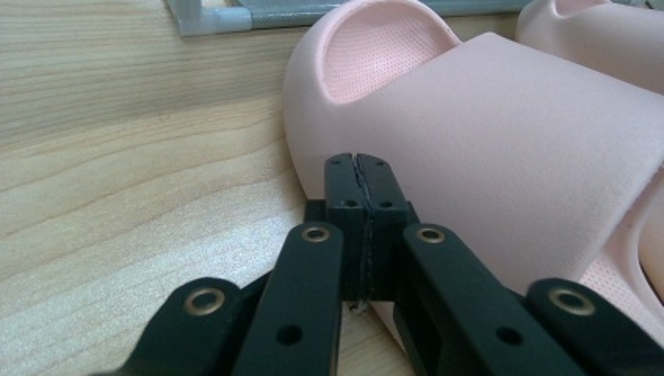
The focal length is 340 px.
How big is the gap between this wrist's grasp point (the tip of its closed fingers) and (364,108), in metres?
0.024

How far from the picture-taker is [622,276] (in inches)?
6.45

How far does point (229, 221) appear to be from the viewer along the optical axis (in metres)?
0.126

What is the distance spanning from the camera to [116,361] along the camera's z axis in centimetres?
9.7

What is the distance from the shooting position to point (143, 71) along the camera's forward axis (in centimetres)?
14.6

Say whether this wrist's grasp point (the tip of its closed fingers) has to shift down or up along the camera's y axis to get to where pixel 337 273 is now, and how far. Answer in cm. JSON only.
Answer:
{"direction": "down", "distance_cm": 2.1}

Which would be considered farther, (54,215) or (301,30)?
(301,30)

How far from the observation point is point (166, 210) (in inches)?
4.78

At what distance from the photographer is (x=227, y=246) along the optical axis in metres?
0.121

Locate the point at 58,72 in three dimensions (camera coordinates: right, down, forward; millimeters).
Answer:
(-109, -46, 134)

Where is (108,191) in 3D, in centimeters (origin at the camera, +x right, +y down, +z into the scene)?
(-7.8, 0.1, 11.9)

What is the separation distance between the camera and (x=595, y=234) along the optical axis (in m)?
0.080

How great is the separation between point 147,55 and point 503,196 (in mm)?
156

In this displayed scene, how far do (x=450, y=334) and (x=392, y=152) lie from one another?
0.201 feet

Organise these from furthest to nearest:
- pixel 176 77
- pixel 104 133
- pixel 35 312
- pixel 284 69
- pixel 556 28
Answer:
1. pixel 556 28
2. pixel 284 69
3. pixel 176 77
4. pixel 104 133
5. pixel 35 312

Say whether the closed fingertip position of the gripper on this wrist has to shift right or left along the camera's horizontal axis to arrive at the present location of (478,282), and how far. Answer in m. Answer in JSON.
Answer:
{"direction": "right", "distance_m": 0.022}

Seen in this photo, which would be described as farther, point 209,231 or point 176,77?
point 176,77

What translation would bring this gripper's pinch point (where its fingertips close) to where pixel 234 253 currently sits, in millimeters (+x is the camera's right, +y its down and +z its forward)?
(-40, 28, 13)

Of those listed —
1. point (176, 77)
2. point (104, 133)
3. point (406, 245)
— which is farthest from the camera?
point (176, 77)

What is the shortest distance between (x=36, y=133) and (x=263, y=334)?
12.5 cm

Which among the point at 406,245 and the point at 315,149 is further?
the point at 315,149

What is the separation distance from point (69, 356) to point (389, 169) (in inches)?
4.12

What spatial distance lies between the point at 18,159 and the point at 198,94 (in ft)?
0.219

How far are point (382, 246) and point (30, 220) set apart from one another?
0.111 m

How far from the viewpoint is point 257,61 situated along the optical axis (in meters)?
0.169

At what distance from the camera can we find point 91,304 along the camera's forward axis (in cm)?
10.2

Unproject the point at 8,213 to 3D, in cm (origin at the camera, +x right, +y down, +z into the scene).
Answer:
(-10.2, 0.8, 10.7)
